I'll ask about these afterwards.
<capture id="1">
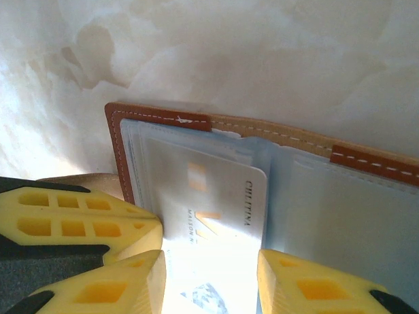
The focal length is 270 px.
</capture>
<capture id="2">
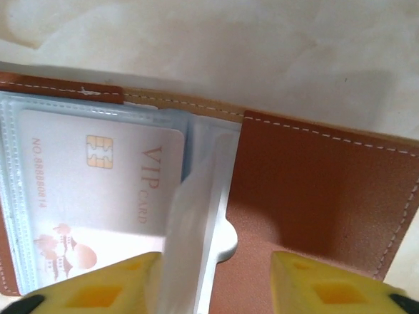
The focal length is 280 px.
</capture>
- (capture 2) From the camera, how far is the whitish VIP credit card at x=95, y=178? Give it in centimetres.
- 10.4 cm
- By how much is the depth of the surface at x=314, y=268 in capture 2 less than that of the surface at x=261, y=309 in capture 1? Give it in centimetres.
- 3.4 cm
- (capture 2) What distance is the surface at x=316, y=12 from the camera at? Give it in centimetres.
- 9.0 cm
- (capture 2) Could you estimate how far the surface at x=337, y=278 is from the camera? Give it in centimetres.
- 7.0 cm
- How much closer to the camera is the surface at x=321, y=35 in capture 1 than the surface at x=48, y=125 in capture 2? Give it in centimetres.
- 2.8 cm
